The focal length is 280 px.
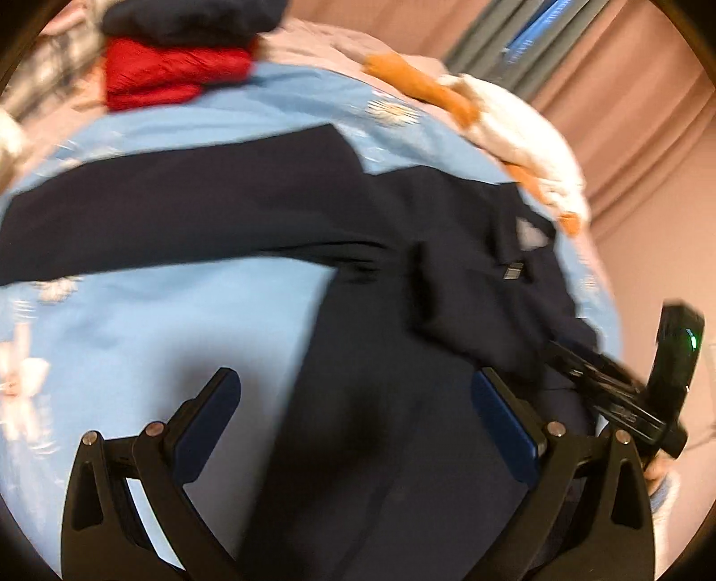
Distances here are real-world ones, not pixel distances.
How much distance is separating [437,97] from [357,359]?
53.1cm

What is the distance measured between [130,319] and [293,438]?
0.143 meters

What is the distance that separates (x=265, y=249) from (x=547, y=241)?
17.41 inches

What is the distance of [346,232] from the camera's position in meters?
0.231

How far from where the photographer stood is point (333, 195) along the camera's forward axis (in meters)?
0.242

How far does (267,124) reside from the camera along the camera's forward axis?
12.24 inches

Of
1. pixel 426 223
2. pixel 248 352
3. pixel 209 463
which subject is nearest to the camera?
pixel 209 463

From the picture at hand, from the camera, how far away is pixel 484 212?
0.355 metres

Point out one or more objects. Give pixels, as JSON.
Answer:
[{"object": "red garment", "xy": [175, 77]}, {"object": "folded dark navy garment", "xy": [193, 17]}]

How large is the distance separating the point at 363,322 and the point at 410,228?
0.146m

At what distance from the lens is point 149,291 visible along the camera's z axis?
16.2 cm

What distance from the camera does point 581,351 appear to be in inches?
7.25

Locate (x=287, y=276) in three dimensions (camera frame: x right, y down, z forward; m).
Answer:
(-0.059, -0.015, 0.222)

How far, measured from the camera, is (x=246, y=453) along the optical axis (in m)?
0.145

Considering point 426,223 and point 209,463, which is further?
point 426,223

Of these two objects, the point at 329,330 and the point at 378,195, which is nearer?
the point at 329,330

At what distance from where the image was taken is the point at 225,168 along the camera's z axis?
21.7cm

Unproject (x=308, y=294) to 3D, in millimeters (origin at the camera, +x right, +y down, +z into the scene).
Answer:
(-41, 0, 223)
